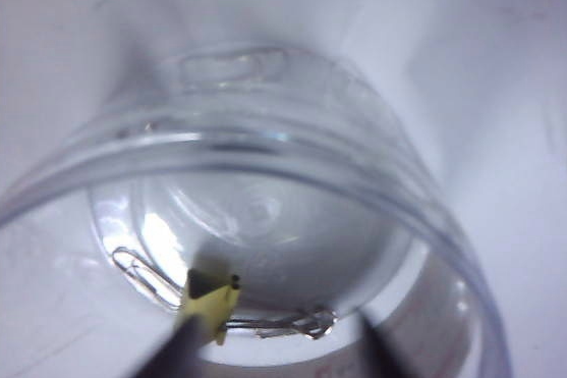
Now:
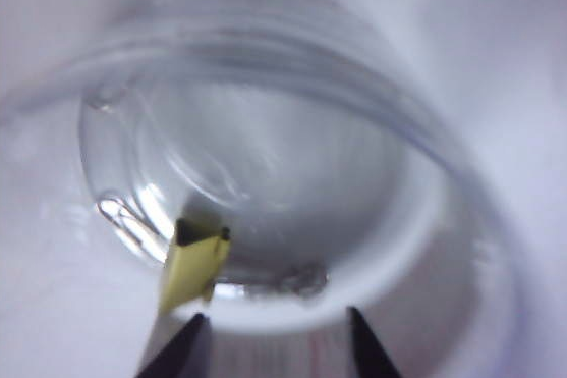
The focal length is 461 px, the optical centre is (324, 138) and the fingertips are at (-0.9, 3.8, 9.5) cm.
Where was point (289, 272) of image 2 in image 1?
[297, 315]
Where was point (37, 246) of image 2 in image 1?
[55, 297]
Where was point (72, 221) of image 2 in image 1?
[88, 273]
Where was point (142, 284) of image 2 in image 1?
[157, 329]
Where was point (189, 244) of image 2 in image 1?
[202, 295]
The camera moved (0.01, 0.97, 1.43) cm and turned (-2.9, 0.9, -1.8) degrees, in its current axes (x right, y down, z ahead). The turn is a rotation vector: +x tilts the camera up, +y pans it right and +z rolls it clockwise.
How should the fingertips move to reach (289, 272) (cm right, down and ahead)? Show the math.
In image 1: (297, 315)
Lens distortion: small
With the camera's turn undone = (297, 315) rotated by (2.9, -0.9, 1.8) degrees = (285, 288)
Disparity in y = 288 − 272 = 16 px
Pixels from centre = 288 − 138 = 150 px
Depth = (focal length × move down − pixels from centre × move ahead) ÷ disparity = (461 × 0.97 − 150 × 1.43) ÷ 16 = (447.17 − 214.5) ÷ 16 = 232.67 ÷ 16 = 14.5 cm
Right of the camera = (x − centre x) × depth ÷ focal length = (289 − 324) × 14.5 ÷ 461 = -1.1 cm
Down from the camera = (y − centre y) × depth ÷ focal length = (272 − 138) × 14.5 ÷ 461 = 4.2 cm
Offset = (right, down, depth) − fingertips = (-1.1, 4.2, 14.5) − (-0.9, 3.8, 9.5) = (-0.2, 0.4, 5.0) cm
Is that point where the fingertips would close? no
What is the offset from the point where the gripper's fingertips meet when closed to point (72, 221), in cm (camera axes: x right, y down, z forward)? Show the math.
In image 1: (88, 273)
Lens distortion: small
With the camera's turn undone = (88, 273) rotated by (2.9, -0.9, 1.8) degrees = (78, 242)
Disparity in y = 242 − 221 = 21 px
Pixels from centre = 242 − 138 = 104 px
Depth = (focal length × move down − pixels from centre × move ahead) ÷ disparity = (461 × 0.97 − 104 × 1.43) ÷ 21 = (447.17 − 148.72) ÷ 21 = 298.45 ÷ 21 = 14.2 cm
Right of the camera = (x − centre x) × depth ÷ focal length = (72 − 324) × 14.2 ÷ 461 = -7.8 cm
Down from the camera = (y − centre y) × depth ÷ focal length = (221 − 138) × 14.2 ÷ 461 = 2.6 cm
Offset = (right, down, depth) − fingertips = (-7.8, 2.6, 14.2) − (-0.9, 3.8, 9.5) = (-6.9, -1.2, 4.7) cm
Is that point where the fingertips would close? no
